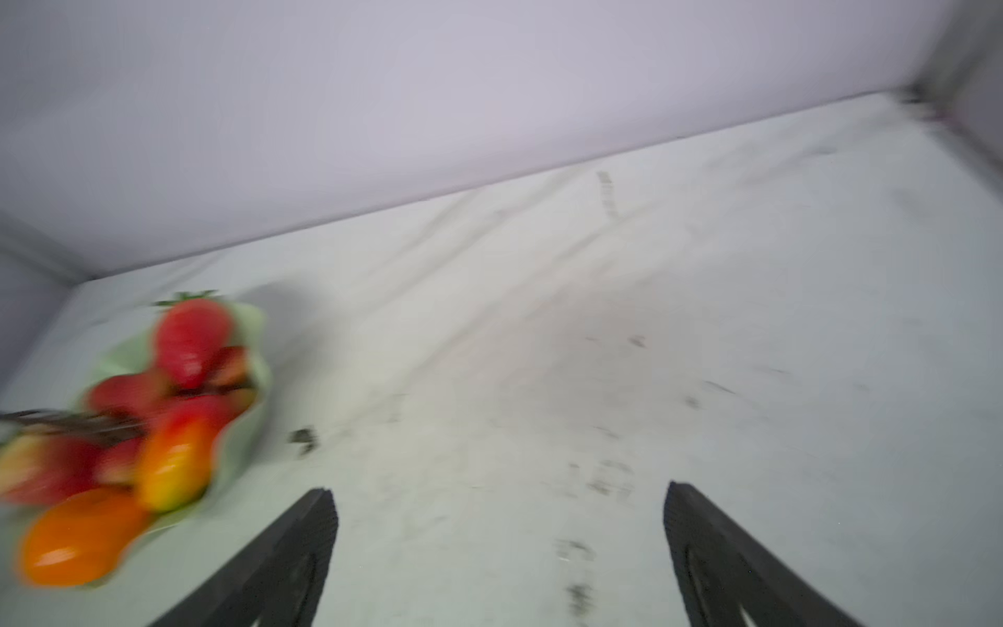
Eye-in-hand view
### If a printed copy of the photo were rotated by 180 degrees once, where would the orange located at (85, 519) be, left or right?
(A) left
(B) right
(B)

### If the camera had to face the orange located at (85, 519) squarely, which way would it rotate, left or right?
(A) left
(B) right
(A)

